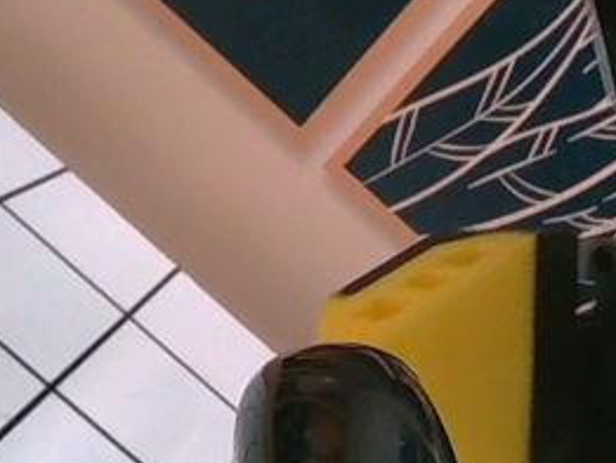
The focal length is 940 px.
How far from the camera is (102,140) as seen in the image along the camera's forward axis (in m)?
0.711

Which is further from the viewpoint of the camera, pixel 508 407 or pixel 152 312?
pixel 152 312

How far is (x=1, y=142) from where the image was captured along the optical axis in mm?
604

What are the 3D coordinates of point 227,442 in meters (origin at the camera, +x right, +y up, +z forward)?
(-0.045, -0.119, 0.527)

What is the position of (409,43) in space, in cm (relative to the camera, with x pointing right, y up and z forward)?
(7.1, 13.0, 65.1)

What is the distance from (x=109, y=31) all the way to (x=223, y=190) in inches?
5.52

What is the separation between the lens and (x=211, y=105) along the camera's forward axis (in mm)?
690

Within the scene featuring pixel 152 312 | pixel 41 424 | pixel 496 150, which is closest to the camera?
pixel 41 424

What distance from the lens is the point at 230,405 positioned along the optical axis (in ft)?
1.833

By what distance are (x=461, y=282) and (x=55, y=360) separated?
1.159 feet

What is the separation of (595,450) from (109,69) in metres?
0.571

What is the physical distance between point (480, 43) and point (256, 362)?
26.5 cm

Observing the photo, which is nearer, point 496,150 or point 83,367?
point 83,367

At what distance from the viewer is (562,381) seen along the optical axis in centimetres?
18.7

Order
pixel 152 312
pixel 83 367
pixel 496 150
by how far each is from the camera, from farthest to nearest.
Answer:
pixel 496 150, pixel 152 312, pixel 83 367

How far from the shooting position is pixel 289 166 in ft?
2.263

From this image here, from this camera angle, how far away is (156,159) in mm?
707

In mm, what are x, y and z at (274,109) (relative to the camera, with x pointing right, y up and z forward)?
(-23, 88, 682)

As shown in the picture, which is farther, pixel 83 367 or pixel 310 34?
pixel 310 34

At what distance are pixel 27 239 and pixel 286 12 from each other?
0.246 metres

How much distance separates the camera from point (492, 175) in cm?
66.2

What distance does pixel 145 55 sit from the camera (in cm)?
69.0

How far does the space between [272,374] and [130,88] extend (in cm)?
63.2
